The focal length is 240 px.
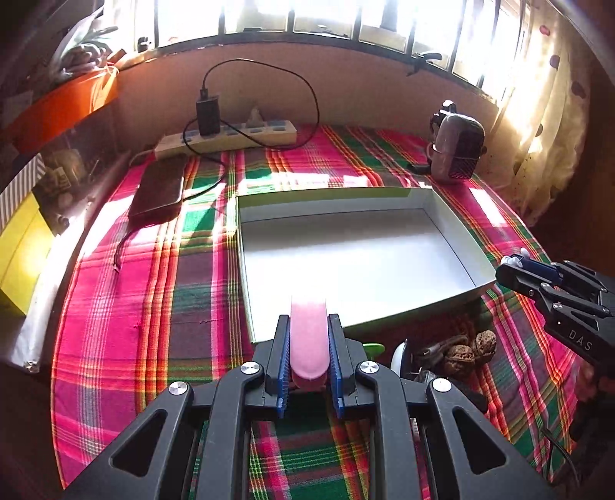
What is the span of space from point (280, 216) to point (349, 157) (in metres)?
0.21

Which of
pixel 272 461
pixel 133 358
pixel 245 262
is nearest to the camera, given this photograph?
pixel 272 461

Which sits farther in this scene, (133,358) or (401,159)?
(401,159)

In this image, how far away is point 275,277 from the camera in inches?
7.95

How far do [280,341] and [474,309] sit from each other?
0.700 ft

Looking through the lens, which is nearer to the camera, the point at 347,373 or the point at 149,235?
the point at 347,373

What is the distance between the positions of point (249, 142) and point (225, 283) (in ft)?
0.90

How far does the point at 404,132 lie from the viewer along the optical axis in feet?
1.71

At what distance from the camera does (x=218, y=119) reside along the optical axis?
33.6 cm

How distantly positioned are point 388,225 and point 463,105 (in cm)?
56.7

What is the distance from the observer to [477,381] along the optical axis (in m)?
0.15

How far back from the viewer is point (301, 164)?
33.6 cm

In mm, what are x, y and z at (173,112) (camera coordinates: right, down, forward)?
(-283, -315, 367)

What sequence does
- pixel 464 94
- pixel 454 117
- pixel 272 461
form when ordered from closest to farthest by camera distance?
pixel 272 461 → pixel 454 117 → pixel 464 94

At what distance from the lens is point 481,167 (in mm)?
613

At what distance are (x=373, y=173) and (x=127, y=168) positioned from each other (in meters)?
0.45

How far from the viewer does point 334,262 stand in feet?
0.72

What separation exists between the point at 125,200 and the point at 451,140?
507 mm

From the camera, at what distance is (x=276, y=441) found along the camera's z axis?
12.2cm

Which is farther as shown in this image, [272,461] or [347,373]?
[272,461]

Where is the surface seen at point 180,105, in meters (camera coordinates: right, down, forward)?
(-0.264, -0.325, 0.363)

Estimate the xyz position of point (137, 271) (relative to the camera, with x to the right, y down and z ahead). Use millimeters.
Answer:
(-170, 10, 192)

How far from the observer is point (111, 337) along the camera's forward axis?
0.15 m
